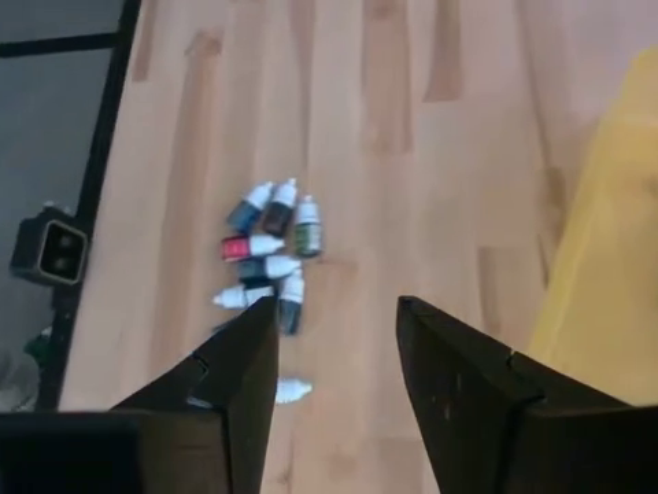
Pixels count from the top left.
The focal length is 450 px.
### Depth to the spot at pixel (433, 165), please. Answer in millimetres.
360 millimetres

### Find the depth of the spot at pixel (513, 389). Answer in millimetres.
67 millimetres

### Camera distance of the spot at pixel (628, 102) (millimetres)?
346 millimetres

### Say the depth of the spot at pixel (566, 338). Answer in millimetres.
311 millimetres

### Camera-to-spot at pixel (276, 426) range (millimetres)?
313 millimetres

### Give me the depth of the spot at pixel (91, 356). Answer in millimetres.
342 millimetres

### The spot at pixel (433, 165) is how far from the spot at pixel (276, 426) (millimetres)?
231 millimetres

